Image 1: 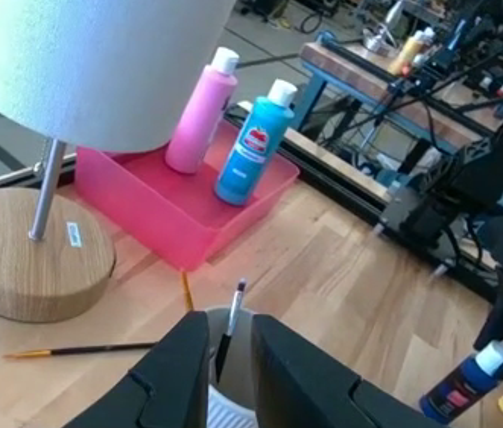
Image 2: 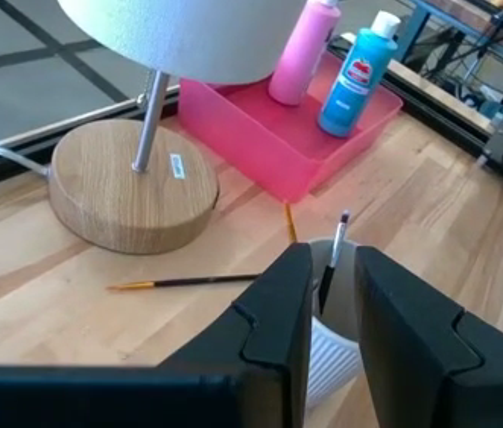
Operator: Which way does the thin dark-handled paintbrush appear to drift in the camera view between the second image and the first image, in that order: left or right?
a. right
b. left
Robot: b
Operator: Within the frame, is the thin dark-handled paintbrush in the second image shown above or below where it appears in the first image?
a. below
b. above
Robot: b
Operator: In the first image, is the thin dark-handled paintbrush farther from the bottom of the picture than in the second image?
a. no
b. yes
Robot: a
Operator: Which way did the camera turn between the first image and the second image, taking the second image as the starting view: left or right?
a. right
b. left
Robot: a
